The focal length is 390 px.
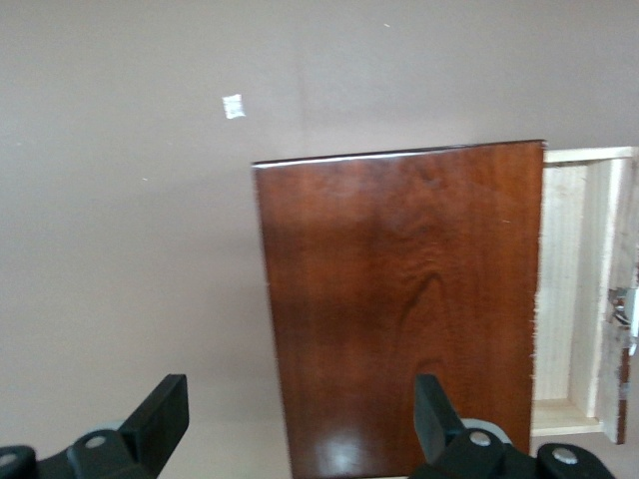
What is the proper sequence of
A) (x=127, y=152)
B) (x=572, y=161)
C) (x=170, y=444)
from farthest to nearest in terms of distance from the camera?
(x=127, y=152) → (x=572, y=161) → (x=170, y=444)

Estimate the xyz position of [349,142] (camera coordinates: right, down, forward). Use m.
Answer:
(0.038, -0.141, 0.537)

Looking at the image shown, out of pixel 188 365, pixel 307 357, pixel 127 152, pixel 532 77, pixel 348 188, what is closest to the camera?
pixel 348 188

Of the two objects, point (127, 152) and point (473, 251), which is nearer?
point (473, 251)

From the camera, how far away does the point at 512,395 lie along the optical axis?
0.387m

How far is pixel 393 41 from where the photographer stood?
505 mm

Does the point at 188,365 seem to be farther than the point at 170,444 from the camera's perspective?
Yes

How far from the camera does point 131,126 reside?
539mm

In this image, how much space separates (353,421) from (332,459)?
5.2 centimetres

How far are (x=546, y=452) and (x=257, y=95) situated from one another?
0.519 metres

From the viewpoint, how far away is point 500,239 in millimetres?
350

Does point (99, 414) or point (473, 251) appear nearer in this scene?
point (473, 251)

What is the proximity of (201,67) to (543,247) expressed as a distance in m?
0.489

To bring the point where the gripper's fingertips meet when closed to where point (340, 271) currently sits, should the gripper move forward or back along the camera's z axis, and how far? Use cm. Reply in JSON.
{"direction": "forward", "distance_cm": 19.7}

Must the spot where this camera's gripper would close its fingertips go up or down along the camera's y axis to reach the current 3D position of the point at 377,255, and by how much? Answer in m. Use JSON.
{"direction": "up", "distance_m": 0.051}

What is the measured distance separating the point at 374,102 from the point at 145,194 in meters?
0.352

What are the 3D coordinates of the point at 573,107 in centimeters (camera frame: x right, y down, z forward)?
(34.0, -18.5, 51.9)

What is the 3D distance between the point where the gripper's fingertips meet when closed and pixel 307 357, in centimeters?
22.4

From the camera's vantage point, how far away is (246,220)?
0.566 metres

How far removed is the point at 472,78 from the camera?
0.514m

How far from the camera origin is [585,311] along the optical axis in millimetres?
441

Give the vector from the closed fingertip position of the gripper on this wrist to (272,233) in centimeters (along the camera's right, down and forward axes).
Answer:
(-3.6, -7.2, 19.1)

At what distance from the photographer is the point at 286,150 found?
542mm

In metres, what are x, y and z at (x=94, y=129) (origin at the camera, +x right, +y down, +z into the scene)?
(-0.322, -0.162, 0.541)

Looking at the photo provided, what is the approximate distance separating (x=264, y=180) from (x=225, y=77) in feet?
0.842

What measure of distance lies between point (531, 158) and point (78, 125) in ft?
1.876

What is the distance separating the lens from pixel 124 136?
542mm
